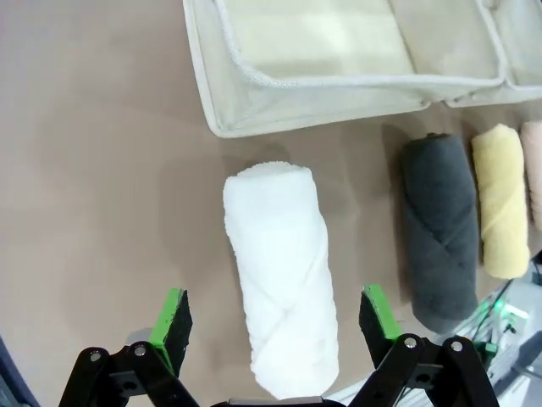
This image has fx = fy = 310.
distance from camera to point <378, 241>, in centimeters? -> 34.0 cm
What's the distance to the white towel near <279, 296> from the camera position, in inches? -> 9.1 in
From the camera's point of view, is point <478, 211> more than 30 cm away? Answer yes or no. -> yes
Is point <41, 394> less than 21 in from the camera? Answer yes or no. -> yes
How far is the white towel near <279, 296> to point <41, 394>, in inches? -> 12.3 in
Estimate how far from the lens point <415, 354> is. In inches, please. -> 3.4 in
